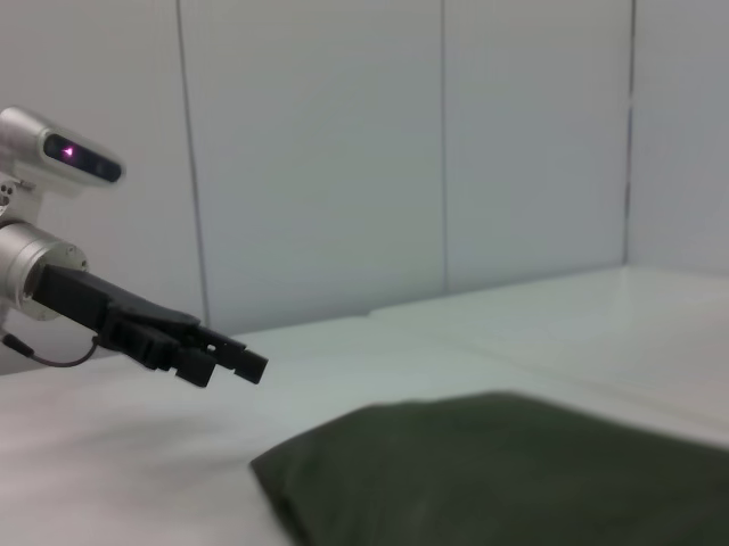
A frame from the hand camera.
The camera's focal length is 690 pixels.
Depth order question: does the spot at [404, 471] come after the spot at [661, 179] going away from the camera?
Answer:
No
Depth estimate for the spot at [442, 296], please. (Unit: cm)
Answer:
112.6cm
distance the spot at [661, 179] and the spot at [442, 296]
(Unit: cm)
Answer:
46.0cm
